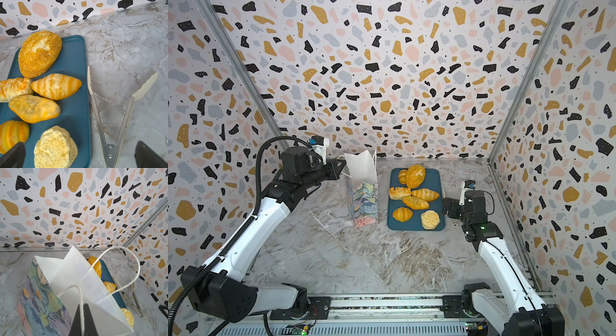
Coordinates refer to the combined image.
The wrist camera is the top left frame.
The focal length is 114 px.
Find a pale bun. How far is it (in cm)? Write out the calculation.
Location: (54, 152)
Opposite edges: (37, 142), (71, 164)
Span in the image = sqrt((71 - 37)^2 + (164 - 142)^2) = 40 px
Actual span: about 7.9 cm
Depth = focal length * actual span / span in the image = 114 * 7.9 / 40 = 22.5 cm
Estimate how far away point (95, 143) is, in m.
0.254
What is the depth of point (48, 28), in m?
0.508
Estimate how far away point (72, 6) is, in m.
0.448
